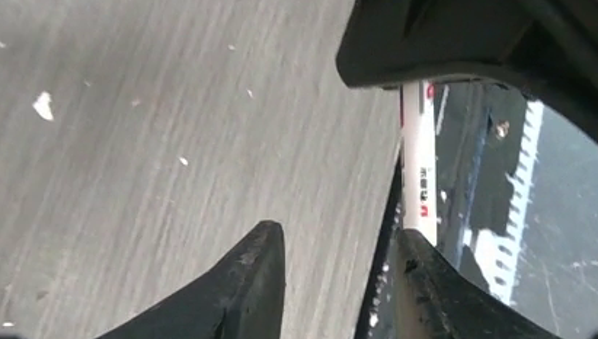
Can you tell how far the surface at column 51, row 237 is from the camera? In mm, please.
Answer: Depth: 252 mm.
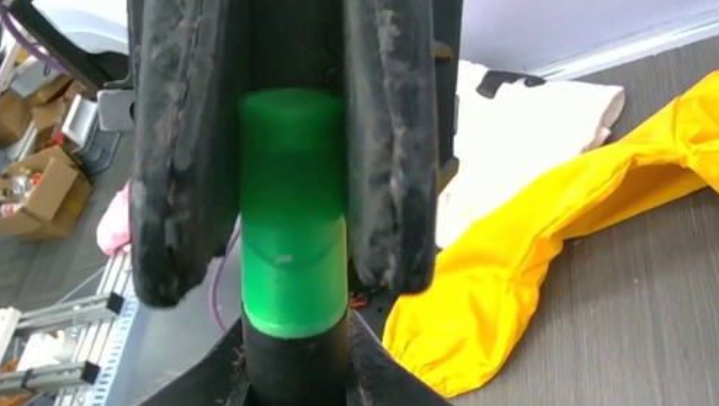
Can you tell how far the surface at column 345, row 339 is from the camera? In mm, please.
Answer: Depth: 94 mm.
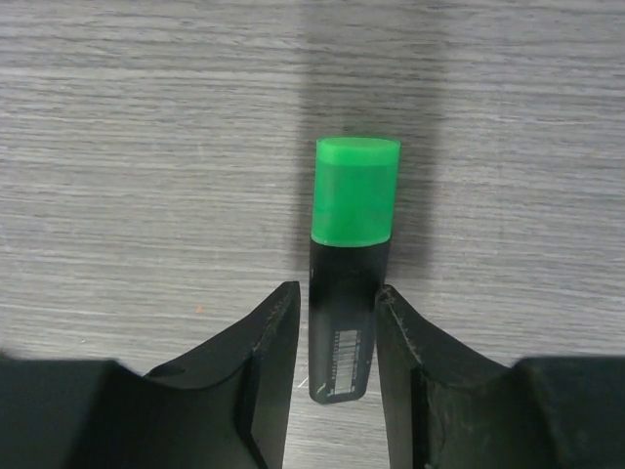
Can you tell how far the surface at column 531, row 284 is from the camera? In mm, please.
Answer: Depth: 147 mm.
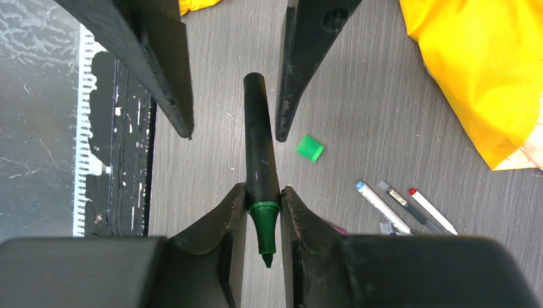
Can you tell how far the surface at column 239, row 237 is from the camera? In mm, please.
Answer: Depth: 115 mm.
